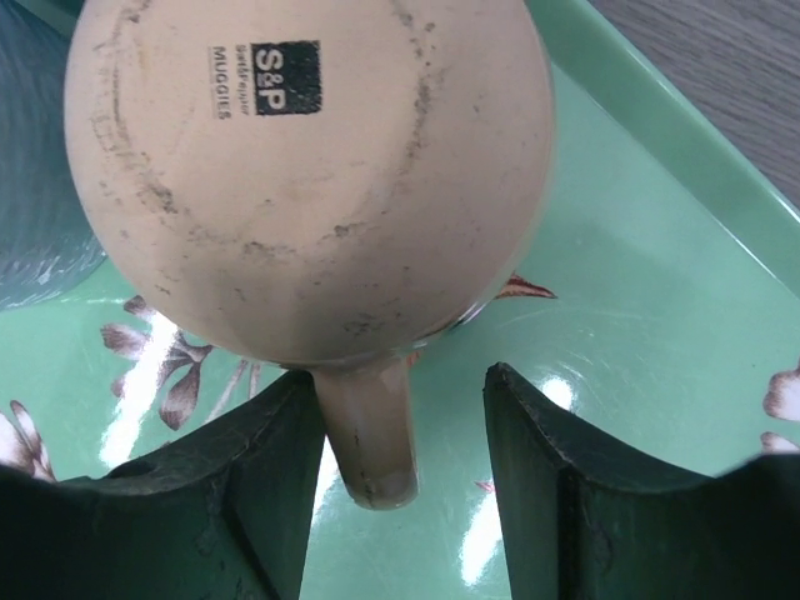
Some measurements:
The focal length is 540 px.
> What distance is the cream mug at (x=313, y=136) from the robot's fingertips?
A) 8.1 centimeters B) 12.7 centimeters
A) 8.1 centimeters
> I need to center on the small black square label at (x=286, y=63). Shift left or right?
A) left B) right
A) left
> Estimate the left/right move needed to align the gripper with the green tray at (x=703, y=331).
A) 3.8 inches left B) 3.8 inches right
B) 3.8 inches right
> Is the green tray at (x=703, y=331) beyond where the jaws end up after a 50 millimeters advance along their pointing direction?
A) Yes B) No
B) No
